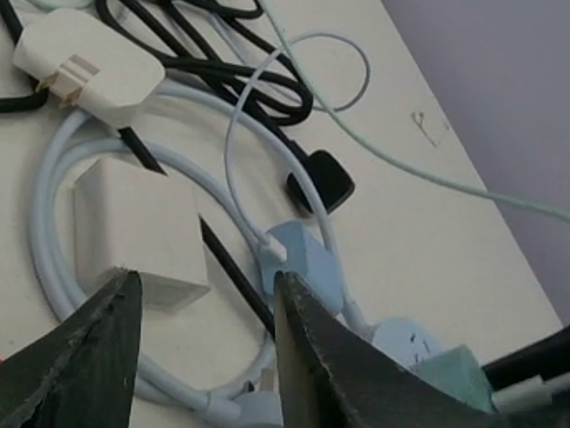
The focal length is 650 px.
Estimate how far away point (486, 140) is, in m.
0.773
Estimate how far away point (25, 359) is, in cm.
9.6
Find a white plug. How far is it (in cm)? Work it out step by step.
Location: (98, 73)
Edges: (27, 26), (142, 102)
Size in pixels = √((142 - 27)² + (102 - 26)²) = 138 px
Real size ≈ 6.4 cm
Depth = focal length · real size / size in pixels = 650 · 6.4 / 138 = 30.1 cm
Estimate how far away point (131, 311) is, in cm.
13.4
